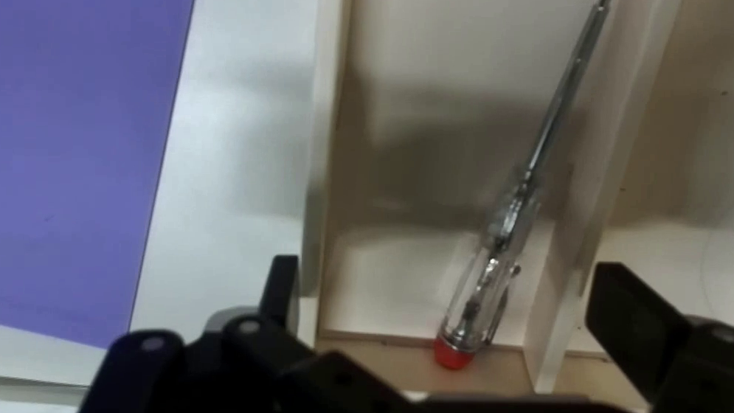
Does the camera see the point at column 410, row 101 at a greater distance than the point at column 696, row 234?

no

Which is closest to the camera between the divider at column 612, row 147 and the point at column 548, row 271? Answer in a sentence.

It's the divider at column 612, row 147.

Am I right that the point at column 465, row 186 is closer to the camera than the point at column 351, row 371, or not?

no

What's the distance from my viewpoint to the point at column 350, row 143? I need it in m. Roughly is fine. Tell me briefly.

Depth: 0.18 meters.

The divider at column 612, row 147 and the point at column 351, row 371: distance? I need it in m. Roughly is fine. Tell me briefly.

Looks like 0.12 meters.

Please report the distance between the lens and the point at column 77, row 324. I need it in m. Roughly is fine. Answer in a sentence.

The point at column 77, row 324 sits about 0.20 meters away.

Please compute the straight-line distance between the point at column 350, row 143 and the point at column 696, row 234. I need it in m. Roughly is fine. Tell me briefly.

Estimated: 0.13 meters.

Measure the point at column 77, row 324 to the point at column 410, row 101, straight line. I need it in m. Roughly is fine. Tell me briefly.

Looks like 0.15 meters.

